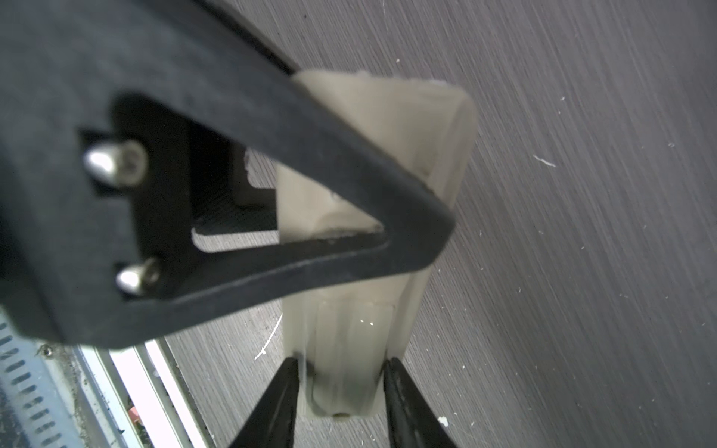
<question>For the remote control near (387, 128), what's the left/right correction for the gripper? Report lengths in centimeters. Reply in plain English.</question>
<answer>Something like 1.1 cm to the right.</answer>
<question>What 3D move, in the hand's own frame, puts the fingertips on the beige plastic case near (341, 391)? Report lengths in centimeters. Reply in plain English.</question>
<answer>0.1 cm to the right, 0.3 cm down and 0.5 cm back.</answer>
<question>How far is the remote control near (387, 128) from the tool's pointing line, up or down, in the wrist camera image? Report lengths in centimeters. Reply in plain English.</question>
<answer>Shift 8.1 cm up to line up.</answer>
